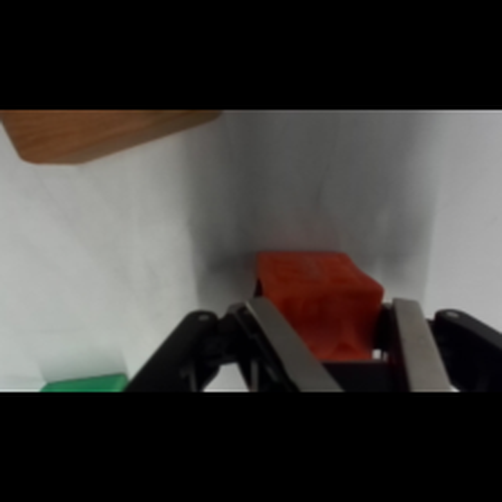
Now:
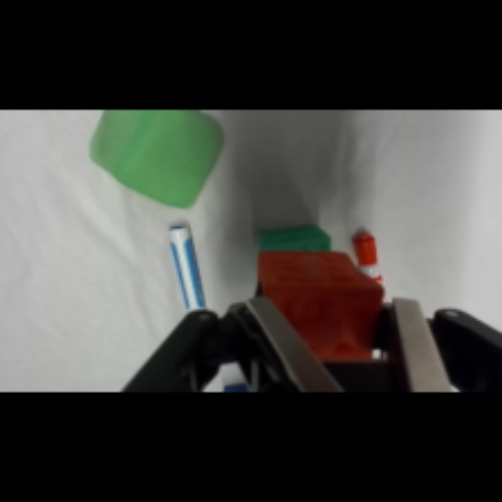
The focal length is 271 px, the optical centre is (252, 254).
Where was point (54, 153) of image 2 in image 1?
out of view
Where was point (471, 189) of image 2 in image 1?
hidden
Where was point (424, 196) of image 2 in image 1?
hidden
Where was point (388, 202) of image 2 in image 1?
hidden
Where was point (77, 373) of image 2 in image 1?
out of view
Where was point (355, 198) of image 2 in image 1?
hidden
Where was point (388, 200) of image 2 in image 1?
hidden
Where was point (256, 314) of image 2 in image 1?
on the gripper
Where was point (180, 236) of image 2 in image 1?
out of view
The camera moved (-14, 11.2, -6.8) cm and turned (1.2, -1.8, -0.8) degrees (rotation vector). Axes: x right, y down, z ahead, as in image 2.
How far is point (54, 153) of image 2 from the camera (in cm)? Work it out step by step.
In image 1: out of view, so can't triangulate
Depth by eye ≈ 23.8 cm
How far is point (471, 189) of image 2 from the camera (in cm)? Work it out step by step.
In image 1: hidden, so can't triangulate
Depth by eye ≈ 24.2 cm
